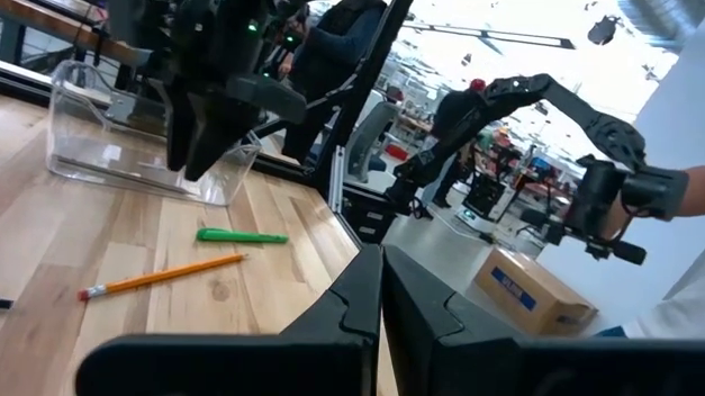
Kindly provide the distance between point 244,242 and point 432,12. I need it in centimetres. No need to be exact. About 476 centimetres.
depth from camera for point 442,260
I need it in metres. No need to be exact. About 3.43 metres.
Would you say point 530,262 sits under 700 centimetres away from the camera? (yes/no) Yes.
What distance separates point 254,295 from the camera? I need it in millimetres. About 401 millimetres.
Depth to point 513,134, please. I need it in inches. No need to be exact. About 174 inches.
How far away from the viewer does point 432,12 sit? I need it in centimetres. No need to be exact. About 448 centimetres.
